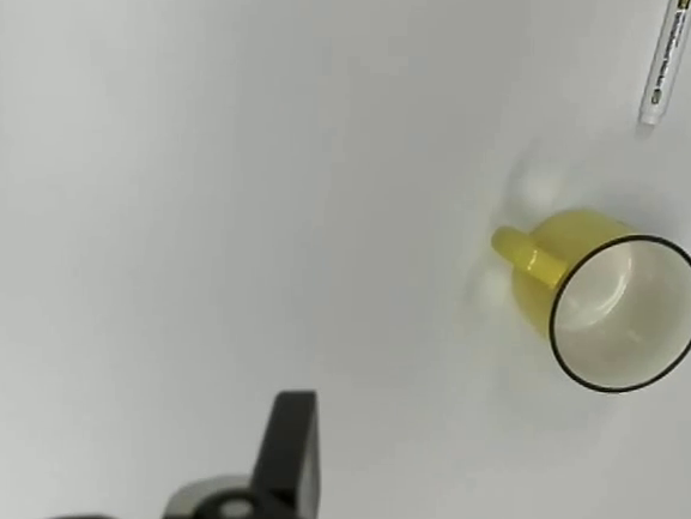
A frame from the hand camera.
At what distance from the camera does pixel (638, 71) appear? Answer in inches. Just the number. 21.4
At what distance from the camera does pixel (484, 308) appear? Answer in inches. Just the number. 22.7
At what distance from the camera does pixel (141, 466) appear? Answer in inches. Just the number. 22.7
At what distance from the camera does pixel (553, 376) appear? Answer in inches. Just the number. 23.6
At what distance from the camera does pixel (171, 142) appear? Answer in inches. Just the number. 20.4
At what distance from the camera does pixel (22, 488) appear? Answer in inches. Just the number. 22.4
